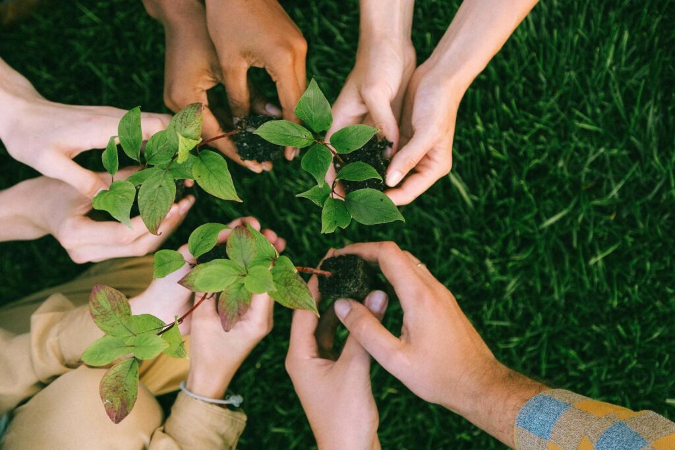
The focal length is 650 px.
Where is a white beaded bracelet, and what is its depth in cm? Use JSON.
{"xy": [217, 401], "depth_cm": 59.1}
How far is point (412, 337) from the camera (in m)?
0.521
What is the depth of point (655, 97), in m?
0.667
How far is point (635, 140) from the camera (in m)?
0.660
